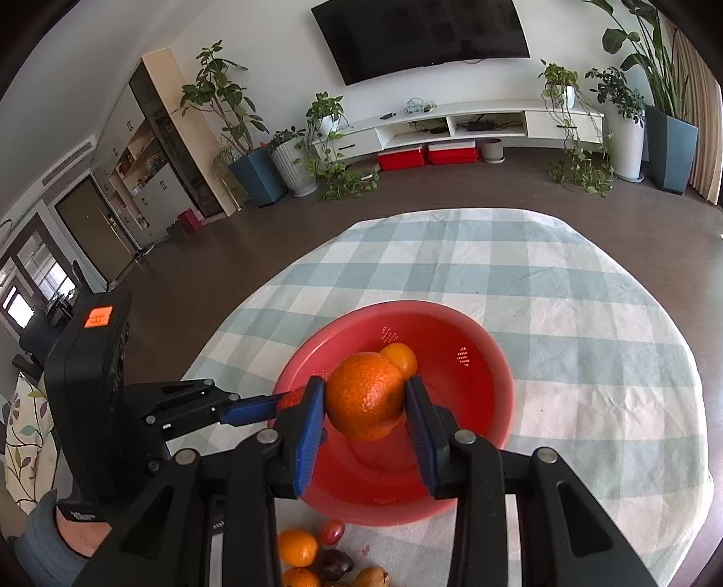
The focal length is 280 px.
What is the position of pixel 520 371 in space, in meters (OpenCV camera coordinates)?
(0.148, 0.071, 0.225)

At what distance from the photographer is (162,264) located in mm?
2818

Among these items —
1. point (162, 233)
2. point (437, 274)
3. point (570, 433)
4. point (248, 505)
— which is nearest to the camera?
point (248, 505)

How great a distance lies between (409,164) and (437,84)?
2.247 feet

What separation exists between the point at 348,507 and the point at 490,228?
1.316ft

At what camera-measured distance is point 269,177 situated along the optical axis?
228.0cm

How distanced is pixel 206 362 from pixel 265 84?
8.211ft

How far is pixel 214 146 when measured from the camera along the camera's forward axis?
246.9 centimetres

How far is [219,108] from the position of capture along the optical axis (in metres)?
1.941

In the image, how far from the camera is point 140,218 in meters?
3.559

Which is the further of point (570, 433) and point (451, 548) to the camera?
point (570, 433)

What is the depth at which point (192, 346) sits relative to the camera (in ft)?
4.562

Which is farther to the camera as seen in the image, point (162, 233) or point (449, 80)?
point (162, 233)

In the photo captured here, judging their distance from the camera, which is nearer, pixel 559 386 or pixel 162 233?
pixel 559 386

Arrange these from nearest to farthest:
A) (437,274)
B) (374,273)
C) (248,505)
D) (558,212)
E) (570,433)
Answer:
(248,505)
(570,433)
(437,274)
(374,273)
(558,212)

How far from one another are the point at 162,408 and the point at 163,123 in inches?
140.58

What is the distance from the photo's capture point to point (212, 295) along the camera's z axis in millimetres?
1693

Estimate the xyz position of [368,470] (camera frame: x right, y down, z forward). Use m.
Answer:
(0.006, 0.150, 0.206)

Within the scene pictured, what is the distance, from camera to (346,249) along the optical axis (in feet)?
1.539

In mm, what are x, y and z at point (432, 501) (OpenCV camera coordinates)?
(42, 123, 130)

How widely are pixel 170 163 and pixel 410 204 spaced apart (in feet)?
9.504

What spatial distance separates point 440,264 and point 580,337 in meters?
0.205

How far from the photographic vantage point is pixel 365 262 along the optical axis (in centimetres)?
42.6
